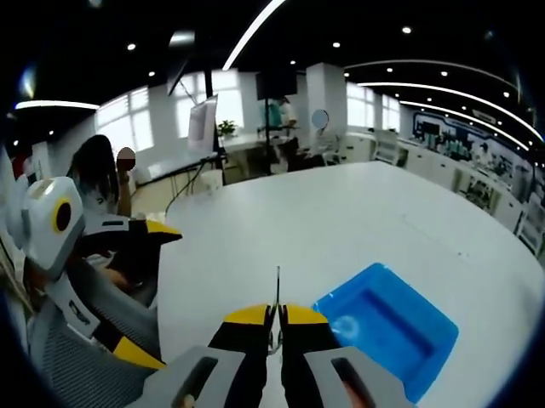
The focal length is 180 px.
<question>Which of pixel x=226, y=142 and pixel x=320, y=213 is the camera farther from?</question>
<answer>Pixel x=226, y=142</answer>
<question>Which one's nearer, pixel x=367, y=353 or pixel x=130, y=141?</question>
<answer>Pixel x=367, y=353</answer>
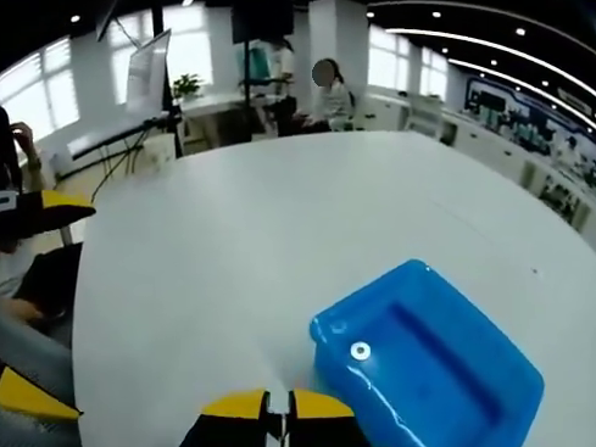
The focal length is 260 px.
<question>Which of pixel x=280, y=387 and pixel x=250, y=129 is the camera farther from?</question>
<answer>Pixel x=250, y=129</answer>
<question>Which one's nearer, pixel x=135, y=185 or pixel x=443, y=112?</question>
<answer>Pixel x=135, y=185</answer>
